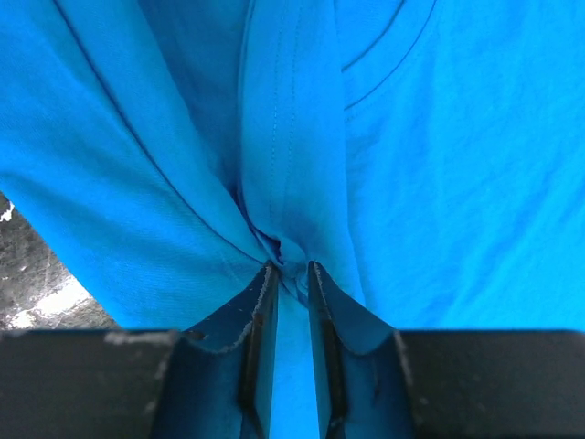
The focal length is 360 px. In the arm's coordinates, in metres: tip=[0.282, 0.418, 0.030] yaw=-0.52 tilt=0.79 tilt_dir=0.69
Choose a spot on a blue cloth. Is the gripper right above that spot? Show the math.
Blue cloth: at (395, 142)
Spot straight below the gripper: (286, 265)
Gap right in the picture ≈ 0.057 m
Gap up in the picture ≈ 0.055 m
Picture right, in the arm's axes = (cos(yaw), sin(yaw)) = (cos(-0.52), sin(-0.52)) = (0.868, -0.497)
Picture up, in the arm's axes = (-sin(yaw), cos(yaw)) = (0.497, 0.868)
Move = gap right · picture right + gap up · picture up = 0.057 · (0.868, -0.497) + 0.055 · (0.497, 0.868) = (0.077, 0.019) m
New position = tip + move = (0.282, 0.418) + (0.077, 0.019) = (0.359, 0.437) m
Distance to move = √(0.077² + 0.019²) = 0.079 m
Lined up (within 0.02 m)? 0.079 ≥ 0.02, so no
